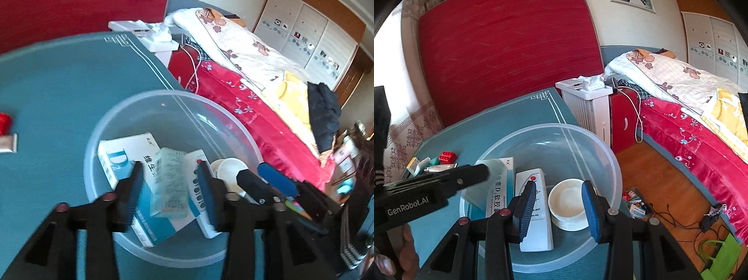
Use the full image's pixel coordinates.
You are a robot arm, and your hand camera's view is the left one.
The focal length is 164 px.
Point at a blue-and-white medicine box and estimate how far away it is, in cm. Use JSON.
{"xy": [124, 156], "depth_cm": 15.4}
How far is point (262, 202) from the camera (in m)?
0.114
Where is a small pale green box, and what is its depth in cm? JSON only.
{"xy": [170, 183], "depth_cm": 13.9}
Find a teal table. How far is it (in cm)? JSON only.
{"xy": [52, 79], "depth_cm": 24.9}
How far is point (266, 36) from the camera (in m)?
2.842
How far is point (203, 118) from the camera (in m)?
0.260
